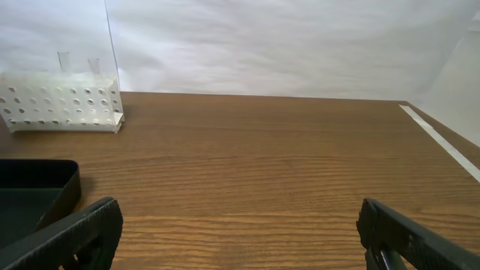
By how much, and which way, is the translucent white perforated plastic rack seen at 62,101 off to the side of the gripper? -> Close to 31.6 cm to the left.
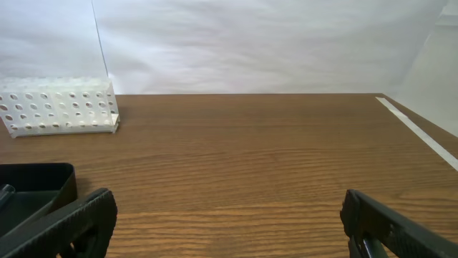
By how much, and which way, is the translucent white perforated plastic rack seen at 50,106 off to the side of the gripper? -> Close to 33.2 cm to the left.
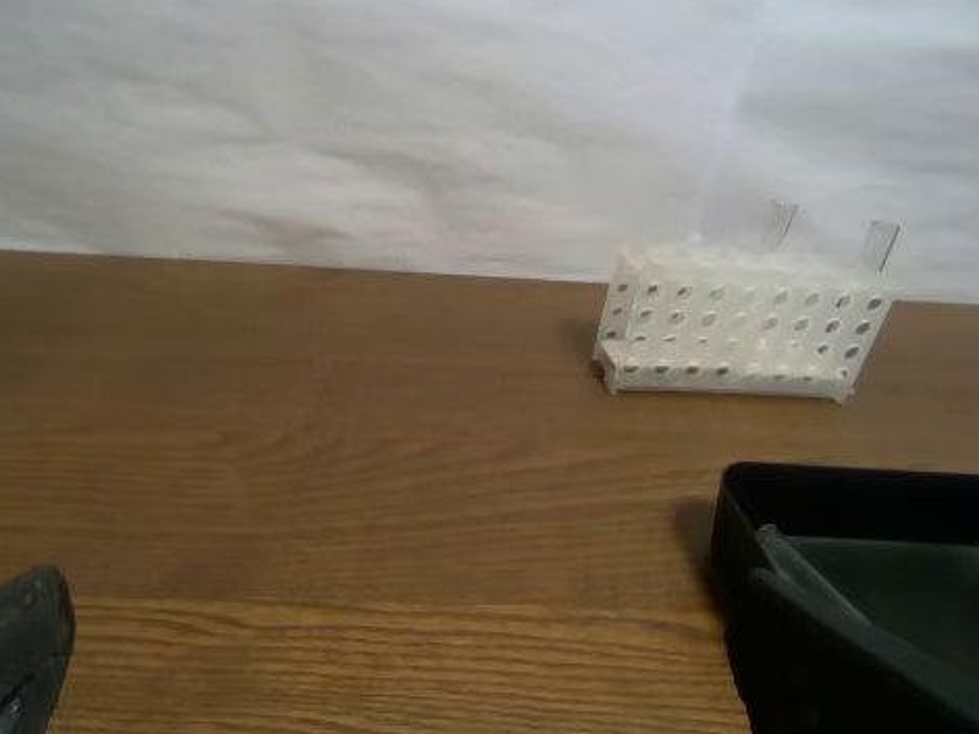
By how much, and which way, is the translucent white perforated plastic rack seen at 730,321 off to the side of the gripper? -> Close to 21.6 cm to the right.
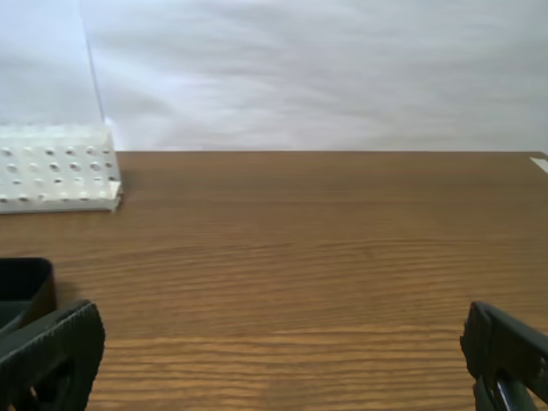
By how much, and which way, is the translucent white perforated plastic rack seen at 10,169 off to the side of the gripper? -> Close to 32.3 cm to the left.
